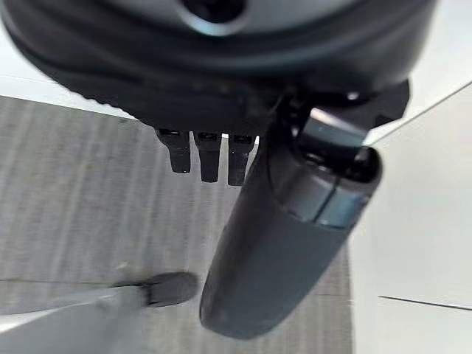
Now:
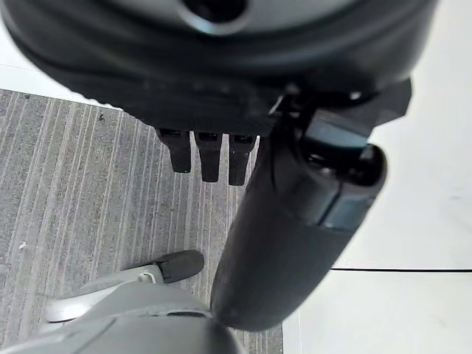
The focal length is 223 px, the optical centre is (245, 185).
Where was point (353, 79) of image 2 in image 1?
on the gripper
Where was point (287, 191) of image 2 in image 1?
on the gripper
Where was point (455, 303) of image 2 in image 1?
out of view
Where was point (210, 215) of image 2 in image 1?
hidden
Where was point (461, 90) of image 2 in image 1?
out of view
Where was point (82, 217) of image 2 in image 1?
[164, 241]
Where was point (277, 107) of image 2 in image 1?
on the gripper
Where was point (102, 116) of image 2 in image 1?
hidden
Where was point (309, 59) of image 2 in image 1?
on the gripper
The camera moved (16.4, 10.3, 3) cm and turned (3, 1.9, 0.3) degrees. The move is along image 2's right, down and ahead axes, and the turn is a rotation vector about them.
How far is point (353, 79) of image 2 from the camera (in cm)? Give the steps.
Match in image 1: it moves with the camera, so can't triangulate
Depth ≈ 5.4 cm
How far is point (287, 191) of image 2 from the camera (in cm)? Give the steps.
Match in image 1: it moves with the camera, so can't triangulate
Depth ≈ 5.6 cm
